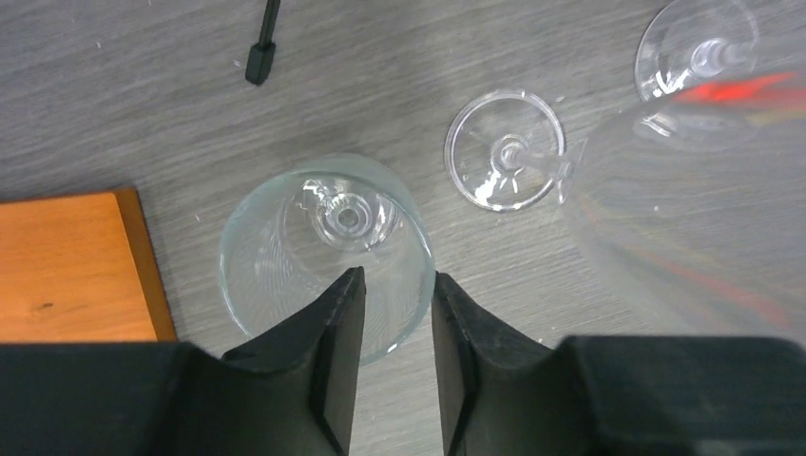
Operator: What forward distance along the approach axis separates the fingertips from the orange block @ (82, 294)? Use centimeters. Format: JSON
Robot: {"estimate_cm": 3.4}
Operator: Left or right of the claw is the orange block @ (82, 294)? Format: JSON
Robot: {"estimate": "left"}
